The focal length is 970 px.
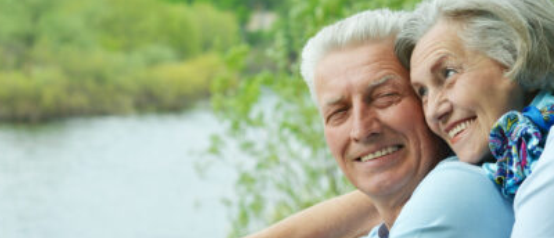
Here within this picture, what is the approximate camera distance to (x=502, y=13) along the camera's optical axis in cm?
131

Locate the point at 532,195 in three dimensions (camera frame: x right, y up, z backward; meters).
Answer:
(0.29, -0.09, -1.14)

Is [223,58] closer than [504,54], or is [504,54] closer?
[504,54]

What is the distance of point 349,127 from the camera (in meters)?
1.60

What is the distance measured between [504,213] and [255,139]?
483cm

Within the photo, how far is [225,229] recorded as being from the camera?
13382 millimetres

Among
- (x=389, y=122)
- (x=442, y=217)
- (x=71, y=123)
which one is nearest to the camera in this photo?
(x=442, y=217)

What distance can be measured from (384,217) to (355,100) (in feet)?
0.69

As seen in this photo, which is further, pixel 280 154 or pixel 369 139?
pixel 280 154

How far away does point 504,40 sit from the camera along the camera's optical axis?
1314 mm

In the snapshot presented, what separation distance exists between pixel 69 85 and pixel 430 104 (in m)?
25.5

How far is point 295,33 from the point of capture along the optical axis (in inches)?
234

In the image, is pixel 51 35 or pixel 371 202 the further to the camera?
pixel 51 35

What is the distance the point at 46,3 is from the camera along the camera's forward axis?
1093 inches

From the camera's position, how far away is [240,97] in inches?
226

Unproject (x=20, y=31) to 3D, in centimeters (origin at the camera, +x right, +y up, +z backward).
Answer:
(-723, 248, -2705)

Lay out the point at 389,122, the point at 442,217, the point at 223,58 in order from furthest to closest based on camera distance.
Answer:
1. the point at 223,58
2. the point at 389,122
3. the point at 442,217

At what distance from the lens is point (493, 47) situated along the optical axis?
4.35 ft

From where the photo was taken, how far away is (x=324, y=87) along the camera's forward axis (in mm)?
1644

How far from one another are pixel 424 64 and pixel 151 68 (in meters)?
28.1

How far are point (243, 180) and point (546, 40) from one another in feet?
15.1

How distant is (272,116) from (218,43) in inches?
26.9

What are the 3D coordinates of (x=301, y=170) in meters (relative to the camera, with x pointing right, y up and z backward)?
(0.16, -0.34, -6.37)
